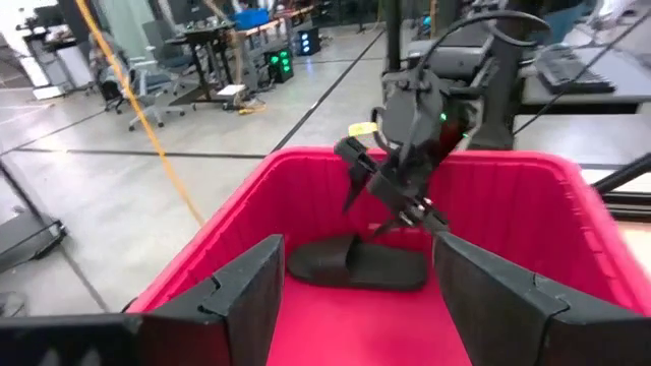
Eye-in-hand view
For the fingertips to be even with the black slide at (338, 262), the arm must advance 364 millimeters.
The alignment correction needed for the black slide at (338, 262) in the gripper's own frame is 5 millimeters right and 244 millimeters down.
